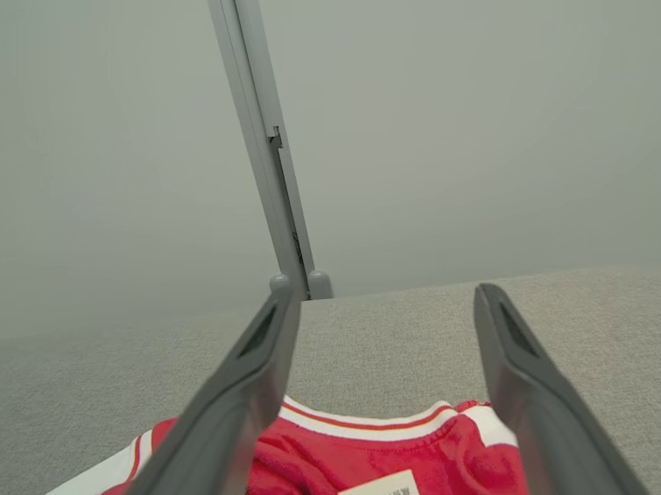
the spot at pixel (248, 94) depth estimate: 27.0 in
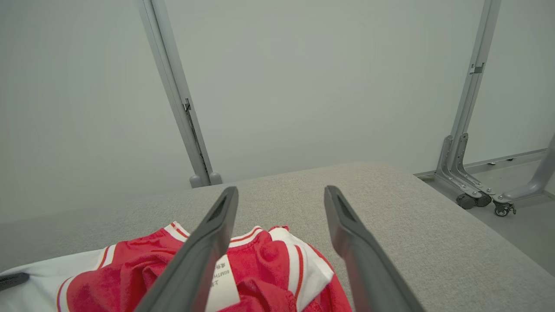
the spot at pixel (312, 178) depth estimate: 17.1 in
